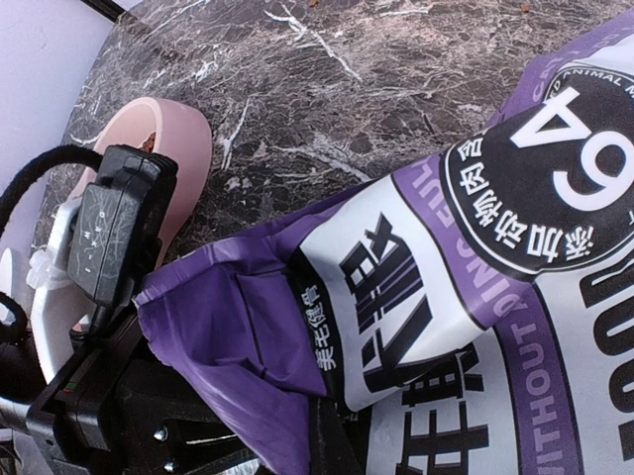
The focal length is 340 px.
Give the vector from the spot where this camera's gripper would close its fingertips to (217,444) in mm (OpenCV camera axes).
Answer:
(-41, 40, 35)

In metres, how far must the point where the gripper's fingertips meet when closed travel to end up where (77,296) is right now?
0.10

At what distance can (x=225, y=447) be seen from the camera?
127mm

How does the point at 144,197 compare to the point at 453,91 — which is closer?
the point at 144,197

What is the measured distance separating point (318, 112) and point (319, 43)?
3.02 inches

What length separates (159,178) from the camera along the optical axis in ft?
0.33

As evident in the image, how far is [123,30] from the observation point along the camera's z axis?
0.50 meters

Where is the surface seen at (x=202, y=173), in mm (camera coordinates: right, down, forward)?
(-93, -57, 287)

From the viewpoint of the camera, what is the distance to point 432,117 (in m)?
0.21

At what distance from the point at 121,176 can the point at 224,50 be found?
0.978 ft

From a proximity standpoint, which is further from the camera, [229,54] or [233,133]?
[229,54]

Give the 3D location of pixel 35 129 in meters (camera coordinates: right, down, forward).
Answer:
(-0.536, -0.215, 0.494)

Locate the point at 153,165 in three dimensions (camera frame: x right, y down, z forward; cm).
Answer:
(-4.8, -2.2, 9.5)

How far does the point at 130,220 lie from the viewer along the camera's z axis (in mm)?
92

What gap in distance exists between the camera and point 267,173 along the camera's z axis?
0.26 m

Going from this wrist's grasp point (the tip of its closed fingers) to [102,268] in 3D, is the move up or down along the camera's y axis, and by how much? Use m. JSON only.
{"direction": "up", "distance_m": 0.042}

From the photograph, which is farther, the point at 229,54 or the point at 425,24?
the point at 229,54

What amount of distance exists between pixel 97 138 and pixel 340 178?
0.40m

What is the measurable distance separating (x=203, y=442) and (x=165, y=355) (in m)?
0.07

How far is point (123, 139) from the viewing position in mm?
326

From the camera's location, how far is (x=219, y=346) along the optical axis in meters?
0.09

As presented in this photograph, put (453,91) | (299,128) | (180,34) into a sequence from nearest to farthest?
1. (453,91)
2. (299,128)
3. (180,34)

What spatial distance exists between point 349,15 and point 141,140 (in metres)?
0.25

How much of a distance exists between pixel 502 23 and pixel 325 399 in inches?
10.84

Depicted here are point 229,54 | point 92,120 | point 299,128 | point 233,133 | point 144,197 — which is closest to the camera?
point 144,197

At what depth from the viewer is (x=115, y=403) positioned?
96 mm

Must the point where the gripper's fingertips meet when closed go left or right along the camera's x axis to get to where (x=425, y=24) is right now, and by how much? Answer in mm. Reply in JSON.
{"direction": "right", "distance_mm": 93}
